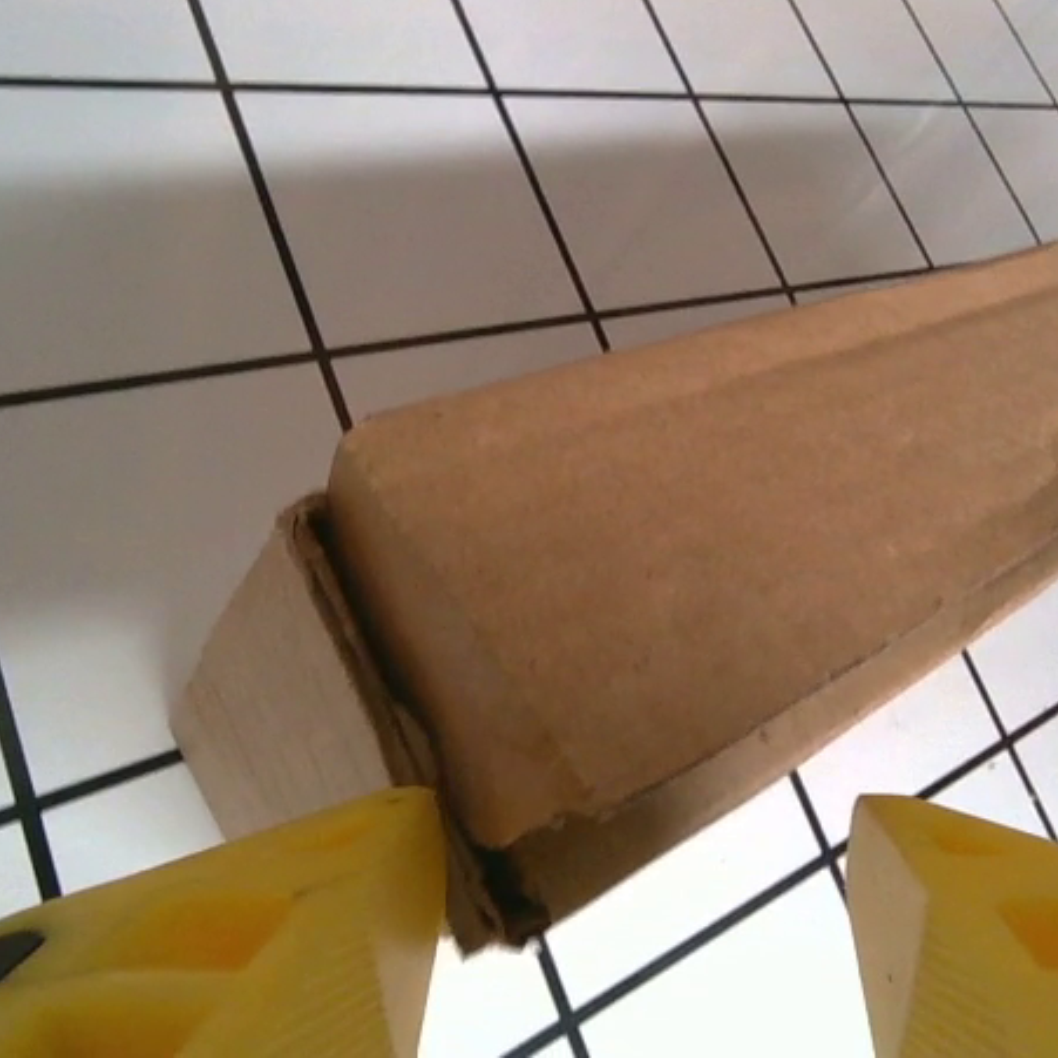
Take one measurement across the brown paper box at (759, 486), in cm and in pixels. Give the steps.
Physical size ≈ 5.3 cm
Edge pixels: (666, 343), (895, 693)
Size in the image = √((895 − 666)² + (693 − 343)²) = 418 px
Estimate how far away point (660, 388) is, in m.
0.12
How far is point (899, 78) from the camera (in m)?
0.50
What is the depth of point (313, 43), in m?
0.32
